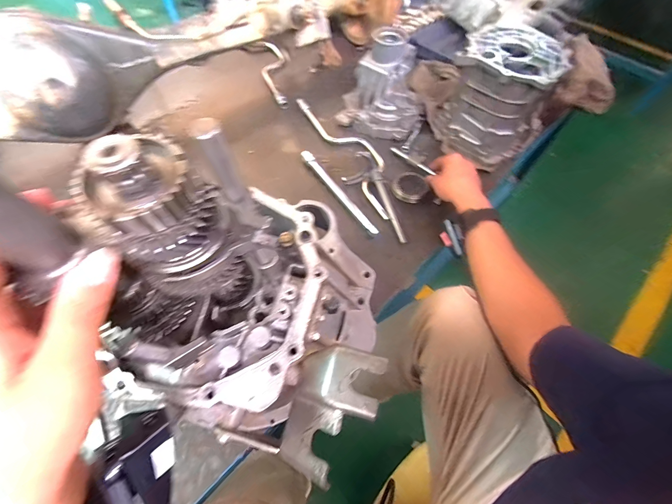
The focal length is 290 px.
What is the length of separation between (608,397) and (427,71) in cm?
77.6

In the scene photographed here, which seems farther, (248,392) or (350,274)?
(350,274)

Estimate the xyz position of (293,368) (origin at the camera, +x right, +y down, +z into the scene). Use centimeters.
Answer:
(-3.9, 10.7, 27.0)

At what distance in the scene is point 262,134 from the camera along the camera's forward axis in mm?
688

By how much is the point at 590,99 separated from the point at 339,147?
51.6 centimetres

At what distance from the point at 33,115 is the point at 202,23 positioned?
35.3 cm

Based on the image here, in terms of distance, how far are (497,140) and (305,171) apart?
1.300ft

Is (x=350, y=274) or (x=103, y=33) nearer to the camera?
(x=350, y=274)

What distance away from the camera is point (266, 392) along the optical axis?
0.805 feet

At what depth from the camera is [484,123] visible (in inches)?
23.10

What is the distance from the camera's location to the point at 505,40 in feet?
1.84

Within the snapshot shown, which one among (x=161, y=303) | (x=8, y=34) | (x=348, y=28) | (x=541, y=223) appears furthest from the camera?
(x=541, y=223)

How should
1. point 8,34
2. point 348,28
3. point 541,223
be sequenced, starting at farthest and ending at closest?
point 541,223, point 348,28, point 8,34

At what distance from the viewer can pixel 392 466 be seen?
891 mm

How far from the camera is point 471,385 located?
1.373 feet

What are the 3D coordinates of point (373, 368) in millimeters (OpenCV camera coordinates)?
(32, 97, 247)

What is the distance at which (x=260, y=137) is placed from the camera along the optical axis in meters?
0.69

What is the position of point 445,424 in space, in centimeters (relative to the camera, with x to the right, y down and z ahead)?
(16.1, 25.3, 43.3)

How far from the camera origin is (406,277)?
514 mm

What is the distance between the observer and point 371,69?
0.61 meters

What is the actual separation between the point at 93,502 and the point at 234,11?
2.495ft

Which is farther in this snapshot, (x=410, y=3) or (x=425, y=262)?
(x=410, y=3)

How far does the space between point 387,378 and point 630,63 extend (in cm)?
168.1
